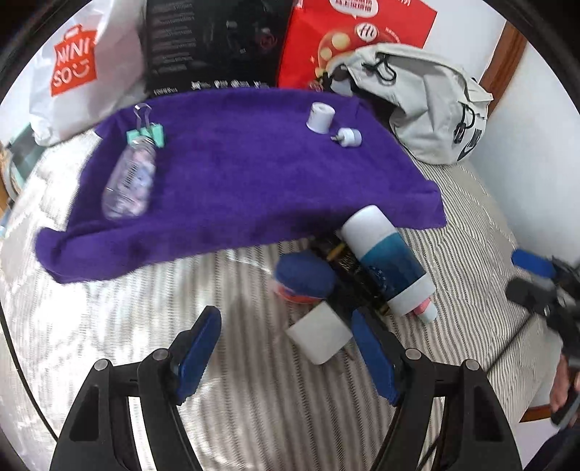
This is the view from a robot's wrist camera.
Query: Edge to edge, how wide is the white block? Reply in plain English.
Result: I'd say 3.0 centimeters.
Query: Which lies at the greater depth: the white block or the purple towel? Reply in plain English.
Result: The purple towel lies farther out.
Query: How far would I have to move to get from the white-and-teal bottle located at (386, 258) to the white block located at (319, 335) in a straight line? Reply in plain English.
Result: approx 6.4 centimeters
